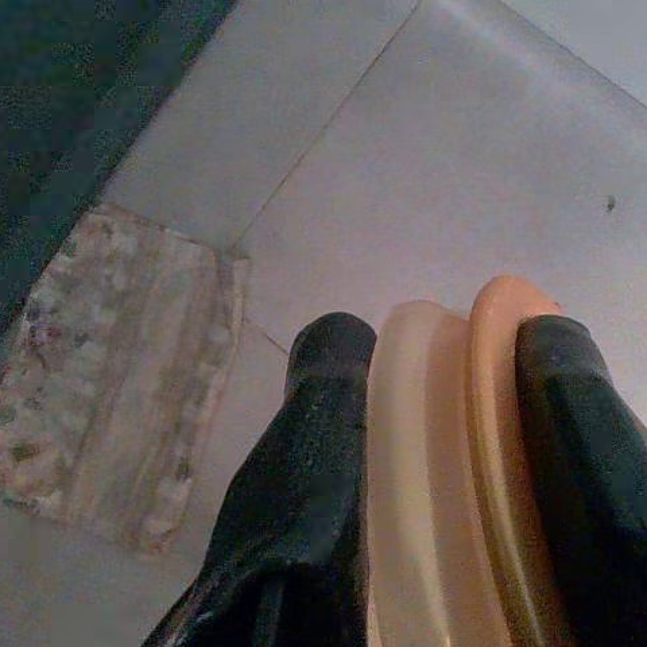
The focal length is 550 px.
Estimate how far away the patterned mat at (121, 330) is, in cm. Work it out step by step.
Physical span ≈ 40.9 cm
Edge pixels: (49, 518), (161, 228)
Span in pixels = √((161 − 49)² + (518 − 228)²) = 311 px
Depth = focal length × physical span ÷ span in pixels = 550 × 40.9 ÷ 311 = 72.3 cm
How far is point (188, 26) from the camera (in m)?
0.67
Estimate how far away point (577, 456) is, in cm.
6.4
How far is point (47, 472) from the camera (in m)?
0.71
